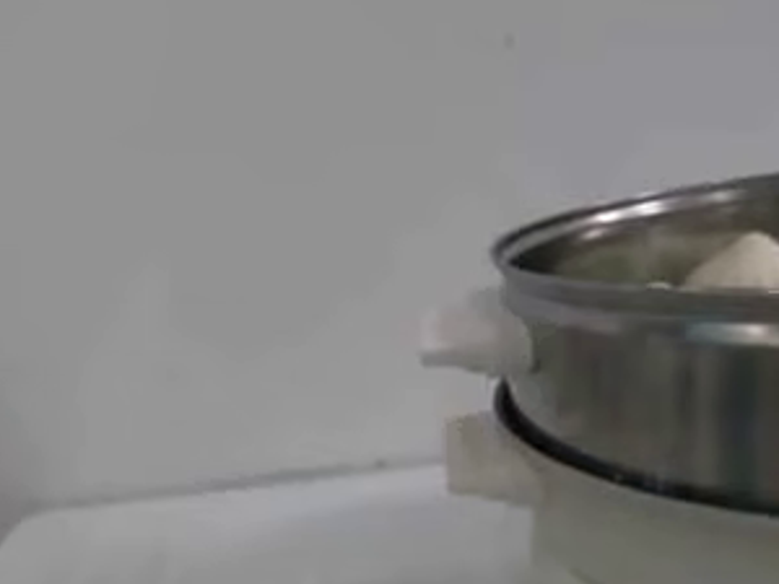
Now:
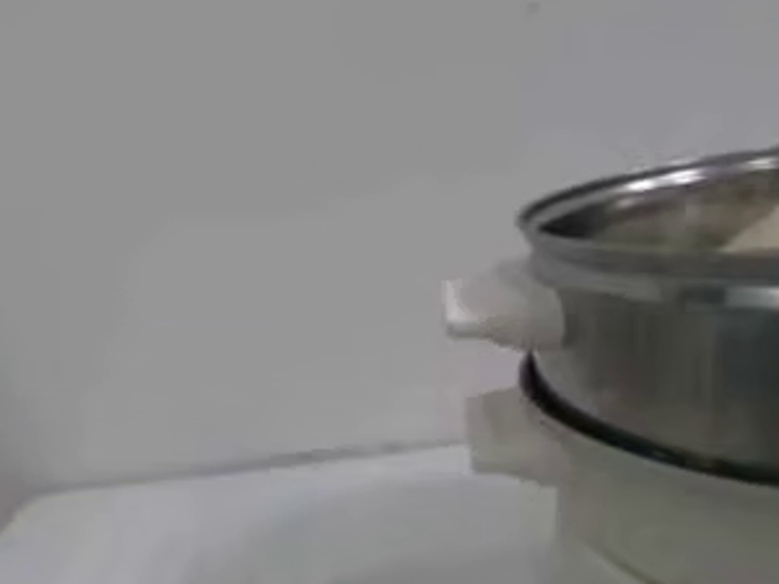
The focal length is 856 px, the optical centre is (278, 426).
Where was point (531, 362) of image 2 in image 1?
[504, 388]
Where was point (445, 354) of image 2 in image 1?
[419, 379]
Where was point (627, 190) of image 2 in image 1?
[595, 221]
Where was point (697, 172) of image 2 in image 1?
[662, 204]
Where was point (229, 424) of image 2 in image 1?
[219, 442]
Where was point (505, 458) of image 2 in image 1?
[479, 480]
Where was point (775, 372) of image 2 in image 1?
[722, 402]
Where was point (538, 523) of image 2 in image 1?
[518, 539]
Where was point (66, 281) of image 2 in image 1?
[59, 304]
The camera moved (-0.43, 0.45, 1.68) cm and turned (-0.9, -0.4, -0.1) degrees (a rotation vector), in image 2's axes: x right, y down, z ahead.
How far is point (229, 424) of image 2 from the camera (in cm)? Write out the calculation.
Match in image 1: (219, 442)
Lens distortion: small
With the camera's turn undone = (219, 442) rotated by (0.9, 0.4, 0.1) degrees = (225, 428)
Shift in x = 225 - 229 = -4 px, too small to triangulate
Depth ≈ 73.1 cm
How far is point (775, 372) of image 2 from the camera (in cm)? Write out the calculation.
Match in image 1: (722, 402)
Lens distortion: small
With the camera's turn undone = (722, 402) rotated by (0.9, 0.4, 0.1) degrees = (730, 389)
Shift in x = 730 - 775 = -45 px
Pixels from centre = 730 - 278 = 452 px
Depth = (focal length · move right - pixels from centre · move ahead) / shift = (856 · (-0.43) - 452 · 1.68) / (-45) = (-368.08 - 759.36) / (-45) = -1127.44 / (-45) = 25.1 cm
